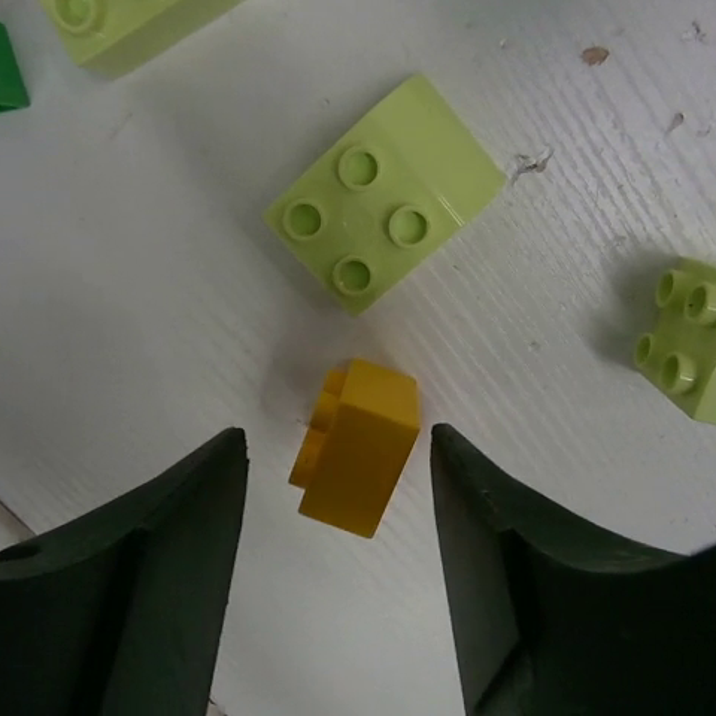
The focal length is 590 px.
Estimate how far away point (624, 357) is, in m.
0.154
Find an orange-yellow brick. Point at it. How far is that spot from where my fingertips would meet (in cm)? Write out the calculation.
Where the fingertips would meet: at (338, 438), depth: about 14.9 cm
Orange-yellow brick: at (364, 424), depth: about 13.1 cm
Forward = object depth - fingertip depth = 13.1 - 14.9 = -1.8 cm
Right of the fingertips: about 0.6 cm
Down from the fingertips: about -0.5 cm
Straight-line distance = sqrt(forward^2 + right^2 + down^2) = sqrt((-1.8)^2 + 0.6^2 + (-0.5)^2) = 2.0 cm
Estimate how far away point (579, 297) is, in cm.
15.0
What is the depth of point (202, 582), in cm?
10.2
